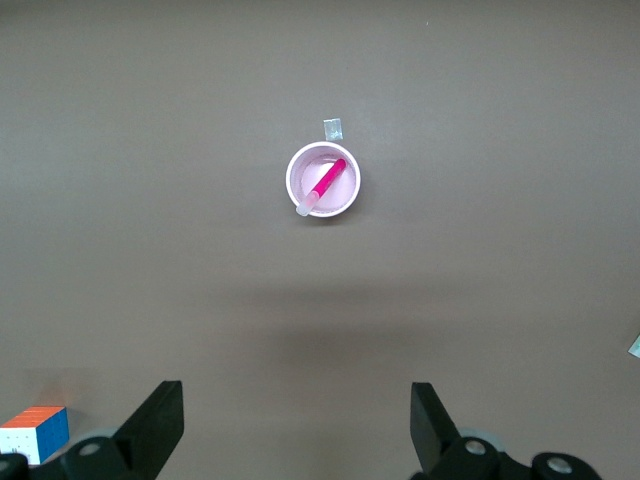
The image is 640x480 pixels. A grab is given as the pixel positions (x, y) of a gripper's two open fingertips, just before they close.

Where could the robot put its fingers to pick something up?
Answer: [[275, 176], [327, 224]]

